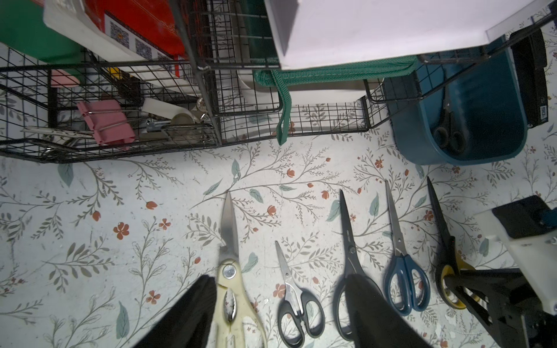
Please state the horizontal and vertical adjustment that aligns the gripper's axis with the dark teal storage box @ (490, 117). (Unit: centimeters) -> 32.1 cm to the right, 2.6 cm up
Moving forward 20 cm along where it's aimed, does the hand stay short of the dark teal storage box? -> yes
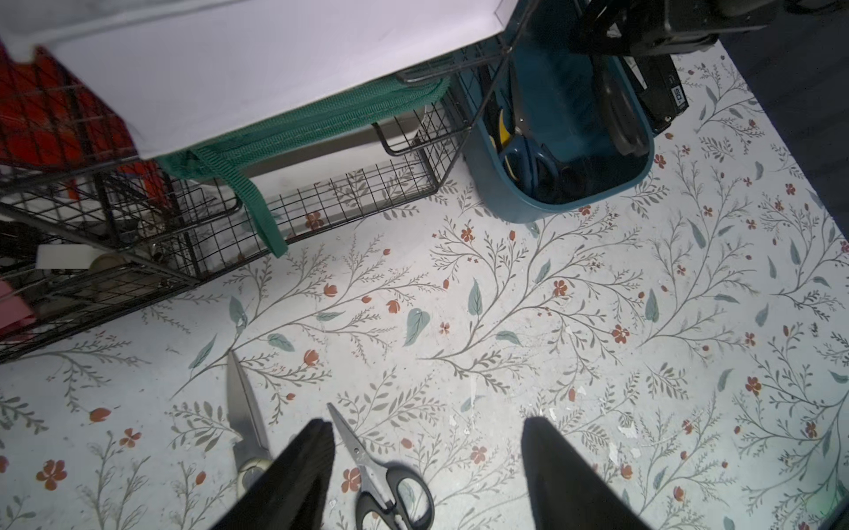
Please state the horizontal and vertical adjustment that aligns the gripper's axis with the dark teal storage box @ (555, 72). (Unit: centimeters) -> 15.0 cm to the right, 11.8 cm up
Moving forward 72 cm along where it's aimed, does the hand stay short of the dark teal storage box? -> no
